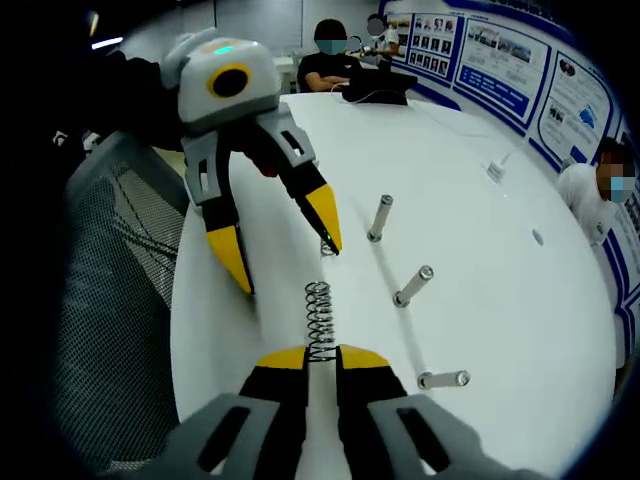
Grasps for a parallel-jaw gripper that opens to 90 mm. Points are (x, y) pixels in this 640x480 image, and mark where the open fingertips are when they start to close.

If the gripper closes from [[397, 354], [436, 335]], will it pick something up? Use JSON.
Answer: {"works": false, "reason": "misses"}

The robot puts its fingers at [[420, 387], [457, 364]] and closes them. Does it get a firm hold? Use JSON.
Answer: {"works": true}

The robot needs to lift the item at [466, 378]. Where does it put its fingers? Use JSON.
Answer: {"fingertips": [[436, 354], [445, 404]]}

